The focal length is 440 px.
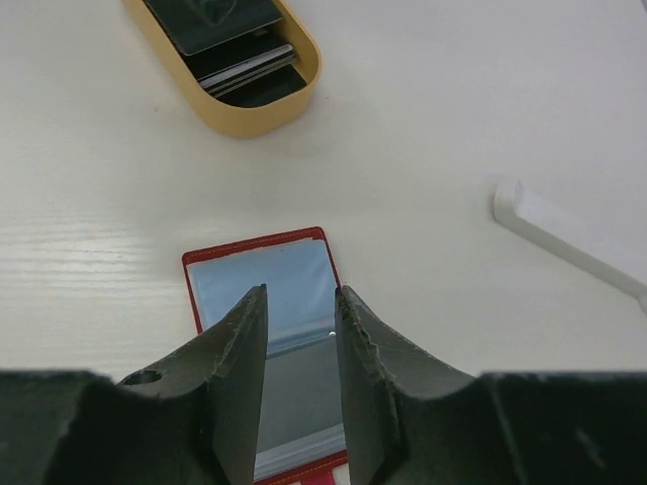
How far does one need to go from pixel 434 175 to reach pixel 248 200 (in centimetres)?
16.0

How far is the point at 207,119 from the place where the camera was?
318 millimetres

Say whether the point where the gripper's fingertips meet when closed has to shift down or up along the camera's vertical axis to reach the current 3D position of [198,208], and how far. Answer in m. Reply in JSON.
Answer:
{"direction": "up", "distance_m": 0.042}

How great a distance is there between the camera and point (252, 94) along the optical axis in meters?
0.34

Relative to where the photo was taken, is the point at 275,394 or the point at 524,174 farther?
the point at 524,174

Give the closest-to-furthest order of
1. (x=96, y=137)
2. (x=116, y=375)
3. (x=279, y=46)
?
(x=116, y=375) → (x=96, y=137) → (x=279, y=46)

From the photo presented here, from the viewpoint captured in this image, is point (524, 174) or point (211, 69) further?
point (524, 174)

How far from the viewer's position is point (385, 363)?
8.2cm

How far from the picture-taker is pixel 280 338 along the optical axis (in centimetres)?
28.6

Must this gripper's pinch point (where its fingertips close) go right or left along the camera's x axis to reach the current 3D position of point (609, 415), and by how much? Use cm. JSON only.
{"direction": "right", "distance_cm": 2.9}

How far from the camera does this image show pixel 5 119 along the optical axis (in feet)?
0.97

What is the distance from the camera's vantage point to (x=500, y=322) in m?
0.34

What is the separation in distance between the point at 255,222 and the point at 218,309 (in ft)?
0.23

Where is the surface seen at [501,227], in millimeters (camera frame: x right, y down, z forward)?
(150, -12, 374)

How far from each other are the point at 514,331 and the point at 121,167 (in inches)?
12.57

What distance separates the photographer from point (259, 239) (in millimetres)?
311

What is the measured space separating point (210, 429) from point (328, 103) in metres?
0.34

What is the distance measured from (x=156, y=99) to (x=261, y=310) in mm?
259

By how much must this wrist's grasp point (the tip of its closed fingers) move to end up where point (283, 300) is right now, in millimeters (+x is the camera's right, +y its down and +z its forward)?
(-19, 22, 147)

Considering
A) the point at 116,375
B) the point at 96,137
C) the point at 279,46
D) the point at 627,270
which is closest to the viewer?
the point at 116,375

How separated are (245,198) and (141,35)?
0.16 m

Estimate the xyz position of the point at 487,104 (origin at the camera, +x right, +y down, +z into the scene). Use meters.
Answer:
(0.155, -0.130, 0.418)

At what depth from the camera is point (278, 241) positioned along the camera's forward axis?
31.4cm

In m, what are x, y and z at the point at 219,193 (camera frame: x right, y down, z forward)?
(-0.076, -0.036, 0.318)

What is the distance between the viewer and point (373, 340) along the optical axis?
0.10 m

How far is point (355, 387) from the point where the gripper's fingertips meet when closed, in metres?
0.04

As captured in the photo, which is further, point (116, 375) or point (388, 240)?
point (388, 240)
